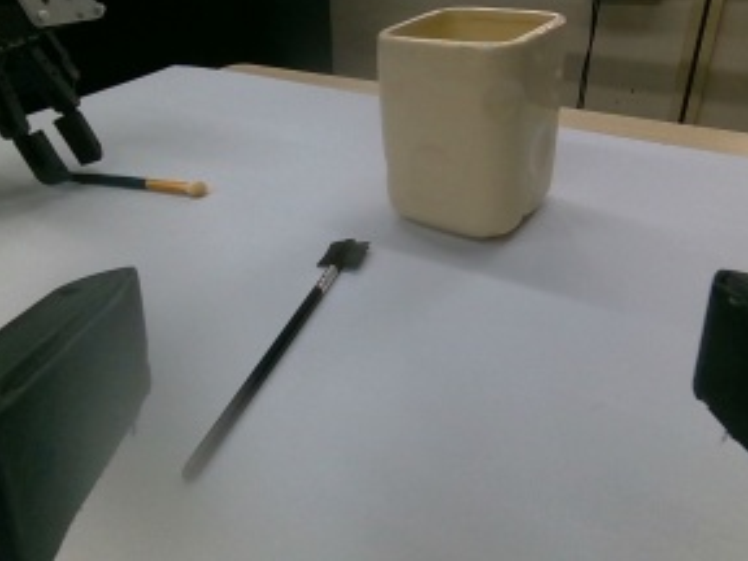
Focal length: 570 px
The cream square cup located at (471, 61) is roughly 9.7 cm across.
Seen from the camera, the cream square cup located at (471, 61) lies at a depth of 26.4 cm.
